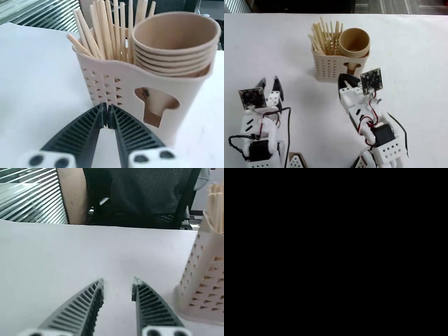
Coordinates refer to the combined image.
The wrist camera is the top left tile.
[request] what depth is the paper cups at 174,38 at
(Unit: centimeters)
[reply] 18.9 cm
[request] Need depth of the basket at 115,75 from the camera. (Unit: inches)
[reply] 7.3 in
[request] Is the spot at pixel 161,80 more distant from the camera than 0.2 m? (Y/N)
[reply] N
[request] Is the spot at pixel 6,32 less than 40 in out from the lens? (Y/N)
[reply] Y
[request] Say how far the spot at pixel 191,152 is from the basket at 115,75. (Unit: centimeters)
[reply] 17.2 cm
